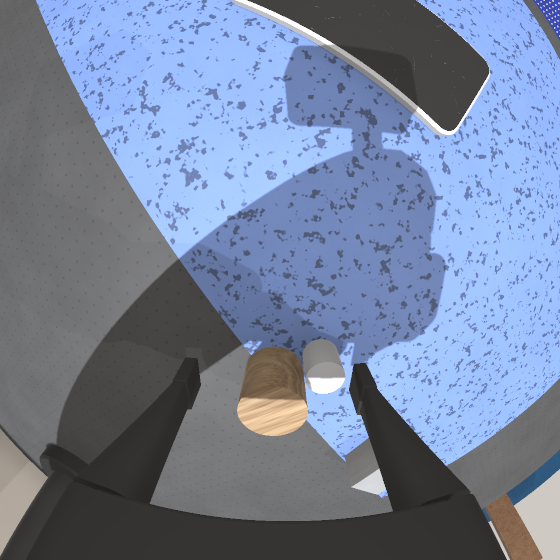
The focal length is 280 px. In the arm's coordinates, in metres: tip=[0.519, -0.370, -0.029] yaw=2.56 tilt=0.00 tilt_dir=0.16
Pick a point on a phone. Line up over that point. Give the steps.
Phone: pixel (392, 51)
Spot straight below the gripper: (275, 359)
Gap right in the picture ≈ 0.056 m
Gap up in the picture ≈ 0.178 m
Picture right, in the arm's axes = (cos(yaw), sin(yaw)) = (cos(2.56), sin(2.56)) = (-0.836, 0.549)
Picture up, in the arm's axes = (-sin(yaw), cos(yaw)) = (-0.549, -0.836)
Move = gap right * picture right + gap up * picture up = 0.056 * (-0.836, 0.549) + 0.178 * (-0.549, -0.836) = (-0.145, -0.118) m
New position = tip + move = (0.519, -0.370) + (-0.145, -0.118) = (0.374, -0.488) m
Distance to move = sqrt((-0.145)^2 + (-0.118)^2) = 0.187 m
Lined up to begin with (within 0.02 m)? 0.187 >= 0.02, so no
